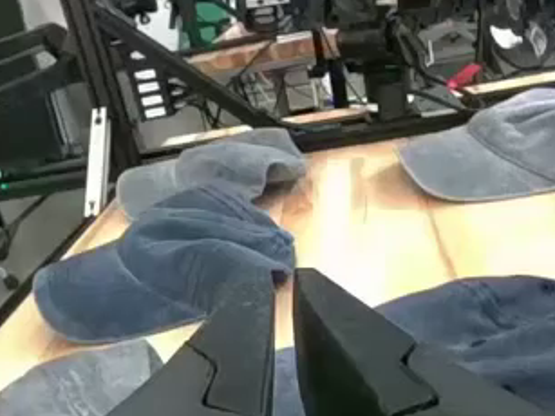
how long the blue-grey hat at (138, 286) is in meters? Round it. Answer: Approx. 0.21 m
